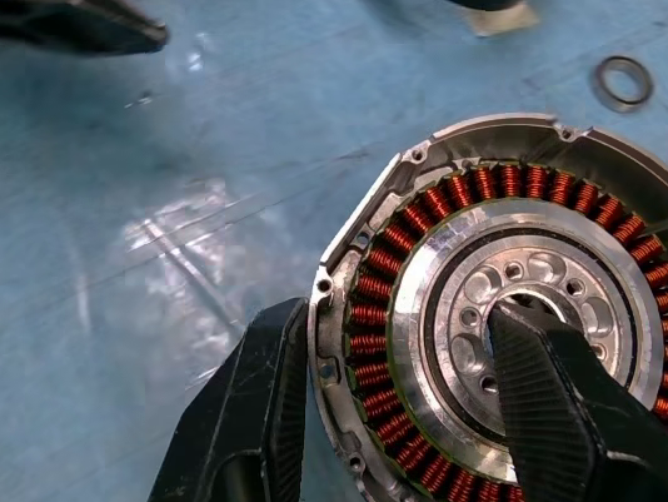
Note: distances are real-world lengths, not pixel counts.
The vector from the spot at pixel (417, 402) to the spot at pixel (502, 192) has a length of 5.1 centimeters.
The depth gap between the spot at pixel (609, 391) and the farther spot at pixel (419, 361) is 3.7 centimeters.
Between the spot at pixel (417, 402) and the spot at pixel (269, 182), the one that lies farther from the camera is the spot at pixel (269, 182).
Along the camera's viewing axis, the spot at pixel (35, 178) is 13.2 centimeters out.
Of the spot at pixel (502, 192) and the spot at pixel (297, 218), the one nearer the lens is the spot at pixel (502, 192).
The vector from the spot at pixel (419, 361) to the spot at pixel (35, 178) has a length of 11.0 centimeters.
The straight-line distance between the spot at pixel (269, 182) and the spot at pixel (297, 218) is 1.3 centimeters.
